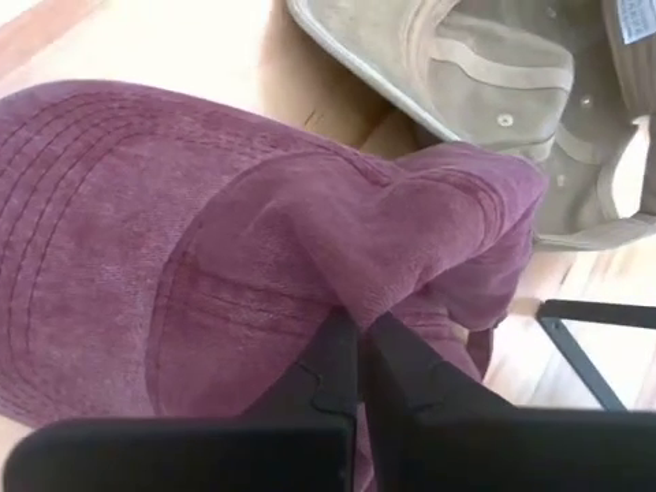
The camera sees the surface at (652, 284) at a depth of 39.4 cm.
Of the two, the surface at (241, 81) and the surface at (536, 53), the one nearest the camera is the surface at (241, 81).
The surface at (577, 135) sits 32.6 cm from the camera.
